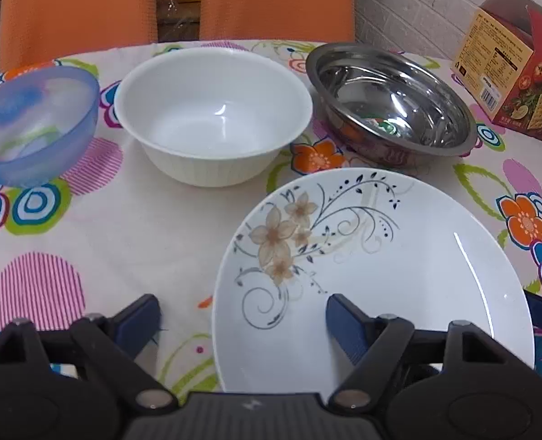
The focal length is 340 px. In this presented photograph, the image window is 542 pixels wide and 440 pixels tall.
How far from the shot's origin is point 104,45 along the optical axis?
22.36 inches

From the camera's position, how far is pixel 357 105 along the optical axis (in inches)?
10.28

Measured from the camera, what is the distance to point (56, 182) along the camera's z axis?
18.4 cm

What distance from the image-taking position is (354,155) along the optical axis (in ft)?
0.794

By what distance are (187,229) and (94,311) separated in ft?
0.223

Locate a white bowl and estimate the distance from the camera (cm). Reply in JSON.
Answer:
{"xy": [215, 121], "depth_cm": 23.7}

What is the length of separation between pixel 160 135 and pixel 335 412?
204 millimetres

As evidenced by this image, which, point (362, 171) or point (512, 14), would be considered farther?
point (512, 14)

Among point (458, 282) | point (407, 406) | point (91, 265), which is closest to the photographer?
point (407, 406)

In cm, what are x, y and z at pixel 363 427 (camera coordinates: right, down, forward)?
(1.7, 3.8, 5.1)

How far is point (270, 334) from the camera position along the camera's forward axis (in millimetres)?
153

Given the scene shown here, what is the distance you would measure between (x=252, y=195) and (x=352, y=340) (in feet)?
0.365

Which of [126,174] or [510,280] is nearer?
[510,280]

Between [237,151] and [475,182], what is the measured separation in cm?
20.5

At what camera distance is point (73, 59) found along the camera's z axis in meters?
0.267

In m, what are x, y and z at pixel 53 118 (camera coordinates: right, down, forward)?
(-0.169, -0.080, 0.216)

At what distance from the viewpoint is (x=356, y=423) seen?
53mm

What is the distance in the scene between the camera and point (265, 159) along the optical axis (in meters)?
0.175

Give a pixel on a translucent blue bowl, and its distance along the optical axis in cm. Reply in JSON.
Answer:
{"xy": [31, 126], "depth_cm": 20.7}

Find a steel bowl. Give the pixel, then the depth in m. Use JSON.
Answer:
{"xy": [390, 103], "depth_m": 0.263}
